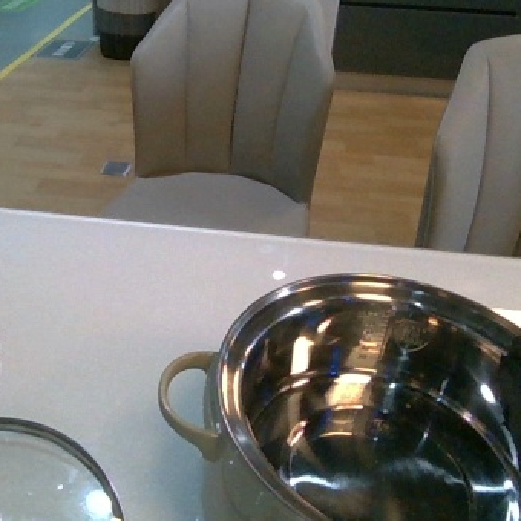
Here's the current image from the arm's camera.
After a 500 mm push forward along its pointing axis, is the end effector still shy of the lid near (46, 495)? Reply YES or NO. Answer: NO
How far should the hand move laterally to line up with the lid near (46, 495) in millimeters? Answer: left: 119 mm
Which vertical adjustment, up or down in the camera picture, aims the jaws straight at the lid near (46, 495)? Answer: down
